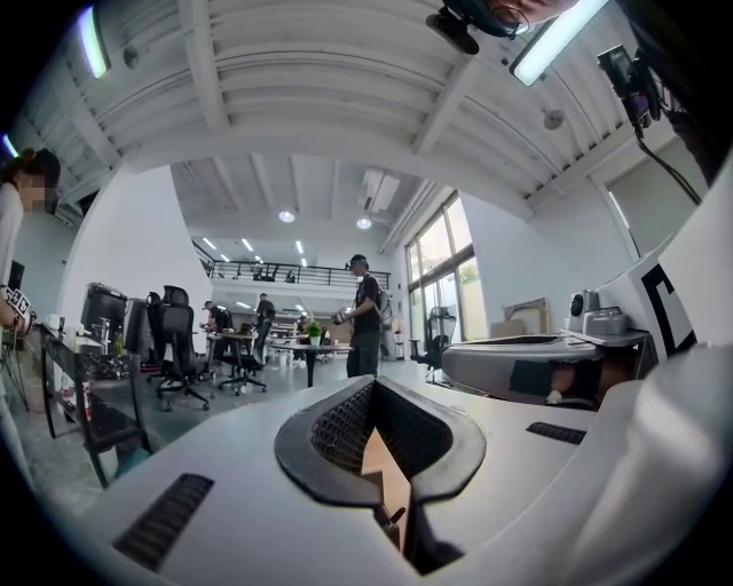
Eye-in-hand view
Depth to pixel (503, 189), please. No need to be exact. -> ~68 in.
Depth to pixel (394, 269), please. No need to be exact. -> ~274 in.
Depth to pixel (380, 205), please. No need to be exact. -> ~209 in.
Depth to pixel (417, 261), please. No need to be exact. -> ~228 in.
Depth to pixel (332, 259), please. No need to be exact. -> ~278 in.
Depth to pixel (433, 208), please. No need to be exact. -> ~191 in.
